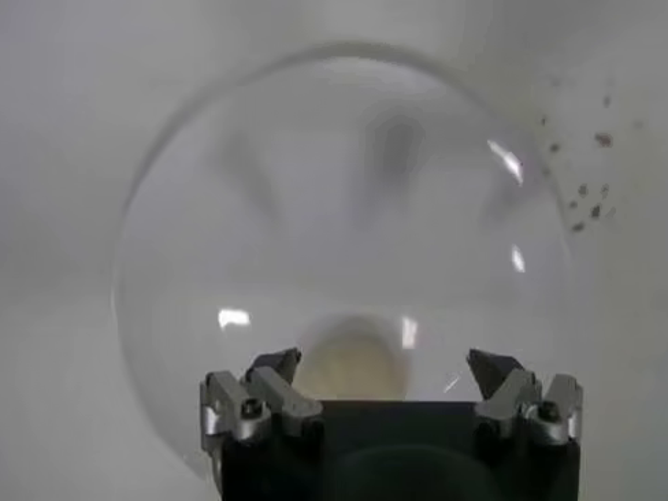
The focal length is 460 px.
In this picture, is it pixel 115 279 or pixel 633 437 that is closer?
pixel 115 279

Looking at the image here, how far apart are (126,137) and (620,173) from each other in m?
0.371

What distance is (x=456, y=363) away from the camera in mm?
342

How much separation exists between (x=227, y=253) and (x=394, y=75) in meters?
0.168

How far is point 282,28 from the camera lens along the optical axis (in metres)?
0.325

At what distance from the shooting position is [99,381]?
331 millimetres

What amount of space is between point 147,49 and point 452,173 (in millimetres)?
230

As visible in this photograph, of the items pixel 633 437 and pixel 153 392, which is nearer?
pixel 153 392

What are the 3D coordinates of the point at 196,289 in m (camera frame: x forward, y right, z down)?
(0.325, -0.096, 0.027)

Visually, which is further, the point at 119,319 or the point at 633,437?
the point at 633,437

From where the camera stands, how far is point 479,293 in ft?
1.112

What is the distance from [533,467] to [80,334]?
12.17 inches

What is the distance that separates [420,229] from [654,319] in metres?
0.211

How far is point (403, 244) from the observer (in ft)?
1.098

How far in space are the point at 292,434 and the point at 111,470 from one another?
257 mm

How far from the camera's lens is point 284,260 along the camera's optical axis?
331 millimetres

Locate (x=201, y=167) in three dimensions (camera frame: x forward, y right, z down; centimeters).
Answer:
(31.0, -8.8, -5.5)

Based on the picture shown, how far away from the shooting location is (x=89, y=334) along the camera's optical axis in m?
0.329

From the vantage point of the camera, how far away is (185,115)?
32.5 cm

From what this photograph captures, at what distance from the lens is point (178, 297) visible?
323mm

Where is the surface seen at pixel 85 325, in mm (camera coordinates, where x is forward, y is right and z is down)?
(329, -174, 53)
